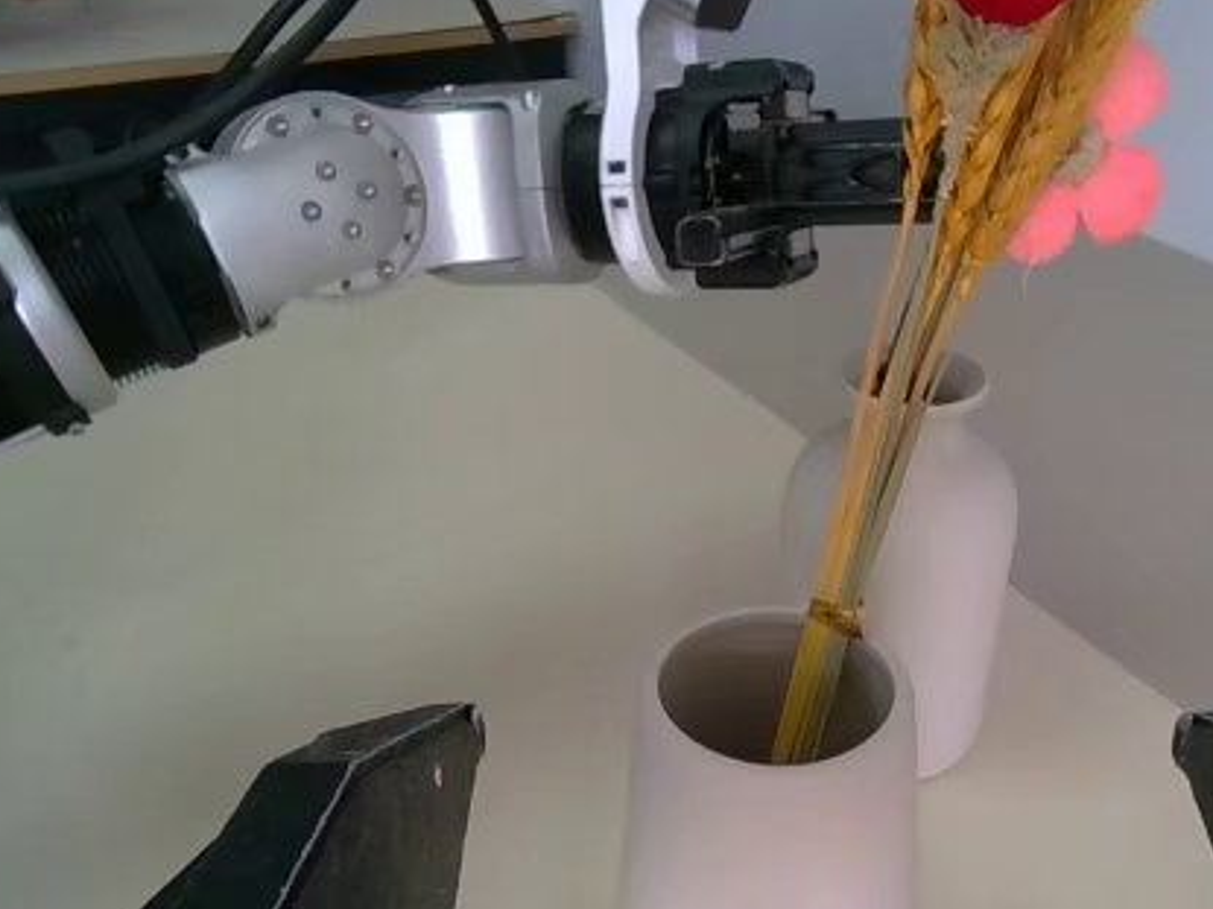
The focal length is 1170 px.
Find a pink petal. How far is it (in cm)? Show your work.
Position in the image: (1120, 197)
Edge pixels: (1094, 231), (1150, 153)
Apparent size = √((1150 − 1094)² + (231 − 153)²) = 96 px
Actual size ≈ 1.9 cm
Depth = focal length × actual size ÷ apparent size = 1170 × 1.9 ÷ 96 = 23.2 cm
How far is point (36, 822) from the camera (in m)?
0.379
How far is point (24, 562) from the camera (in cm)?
49.7
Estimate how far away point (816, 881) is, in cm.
22.9
